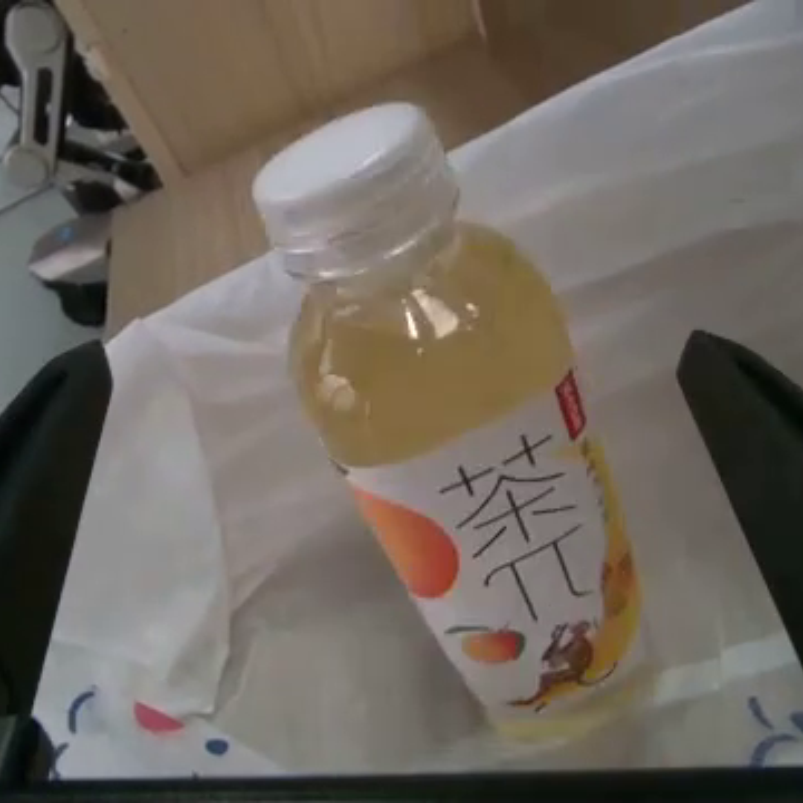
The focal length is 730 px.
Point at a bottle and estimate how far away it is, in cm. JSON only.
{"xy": [433, 355], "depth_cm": 14.3}
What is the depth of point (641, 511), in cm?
26.1
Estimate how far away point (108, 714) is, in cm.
18.4
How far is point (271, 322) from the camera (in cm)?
24.8
